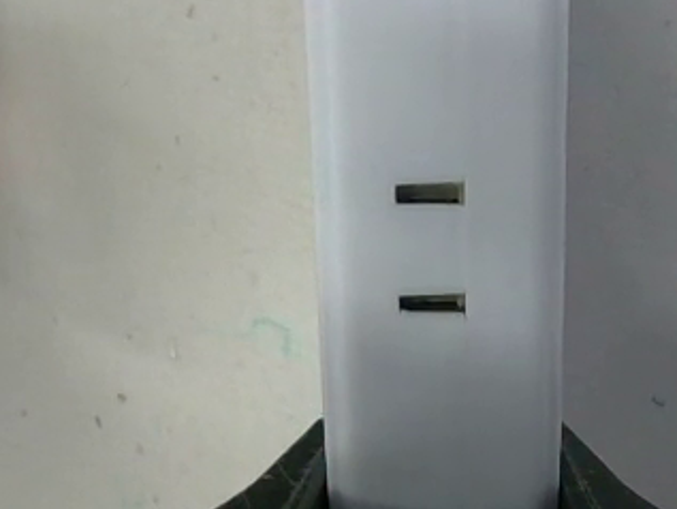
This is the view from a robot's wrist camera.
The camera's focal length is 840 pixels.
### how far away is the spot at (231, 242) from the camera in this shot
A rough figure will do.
0.22 meters

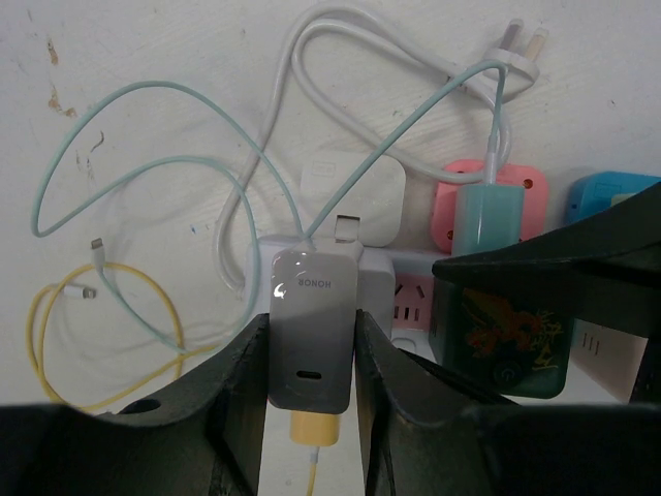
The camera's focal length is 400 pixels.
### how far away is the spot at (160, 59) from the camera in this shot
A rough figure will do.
0.27 meters

